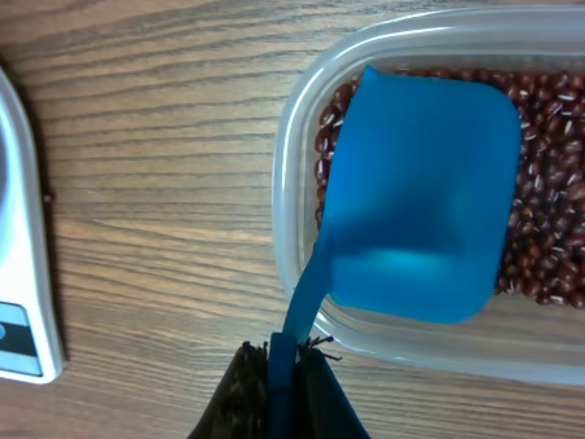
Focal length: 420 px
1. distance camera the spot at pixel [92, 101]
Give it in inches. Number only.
8.8
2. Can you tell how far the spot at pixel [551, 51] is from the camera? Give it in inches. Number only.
5.1
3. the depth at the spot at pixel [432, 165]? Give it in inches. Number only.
5.2
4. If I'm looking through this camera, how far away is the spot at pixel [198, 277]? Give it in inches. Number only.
9.5
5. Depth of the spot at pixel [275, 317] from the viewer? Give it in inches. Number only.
9.4
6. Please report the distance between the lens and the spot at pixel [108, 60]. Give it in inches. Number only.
8.5
